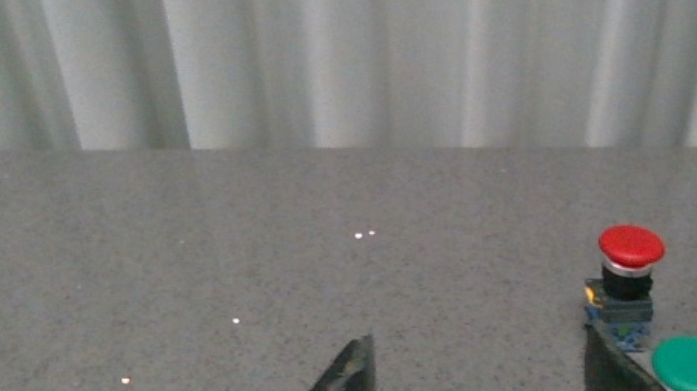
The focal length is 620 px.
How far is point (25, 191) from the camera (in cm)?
60.4
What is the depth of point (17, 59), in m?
0.683
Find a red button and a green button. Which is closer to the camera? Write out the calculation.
Red button: pixel (631, 247), depth ≈ 35.8 cm
Green button: pixel (696, 367), depth ≈ 27.3 cm
Compare the depths: 27.3 < 35.8
Answer: green button
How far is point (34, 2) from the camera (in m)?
0.630
